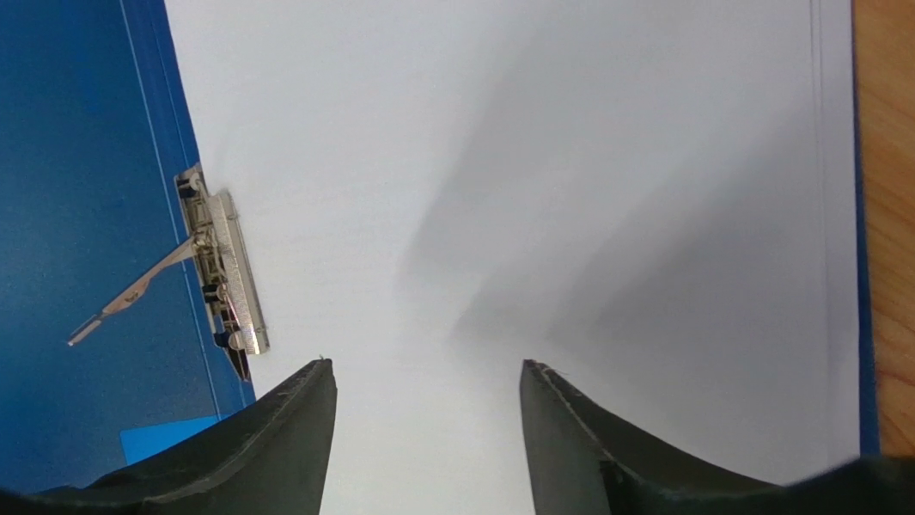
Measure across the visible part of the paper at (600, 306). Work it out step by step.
Real size ≈ 20.1 cm
Endpoints: (263, 309), (856, 305)
Size in pixels = √((856 - 263)² + (309 - 305)²) = 593 px
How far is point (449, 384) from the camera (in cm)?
19.0
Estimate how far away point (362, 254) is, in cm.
19.8
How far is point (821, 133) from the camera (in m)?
0.116
